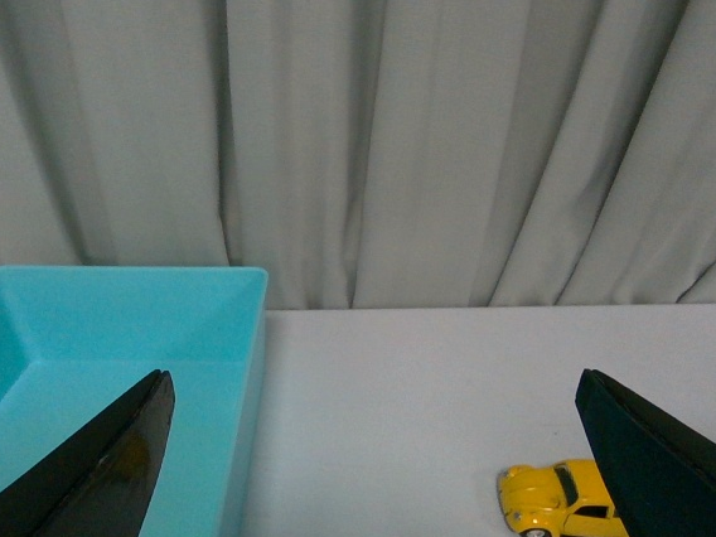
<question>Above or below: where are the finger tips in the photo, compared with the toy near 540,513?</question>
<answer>above</answer>
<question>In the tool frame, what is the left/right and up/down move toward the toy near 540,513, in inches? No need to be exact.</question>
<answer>5 to the right / 9 down</answer>
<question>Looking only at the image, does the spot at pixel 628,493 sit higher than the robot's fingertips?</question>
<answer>no</answer>
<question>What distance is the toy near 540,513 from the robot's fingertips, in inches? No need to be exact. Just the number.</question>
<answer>11</answer>
